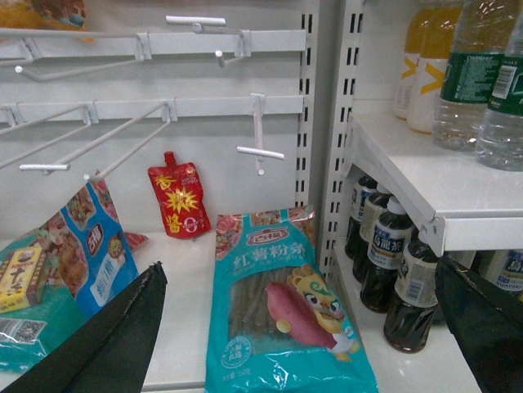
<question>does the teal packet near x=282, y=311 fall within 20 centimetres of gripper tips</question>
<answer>No.</answer>
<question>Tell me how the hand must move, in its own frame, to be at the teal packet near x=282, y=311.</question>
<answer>1.2 centimetres right, 27.9 centimetres down and 23.1 centimetres forward.</answer>
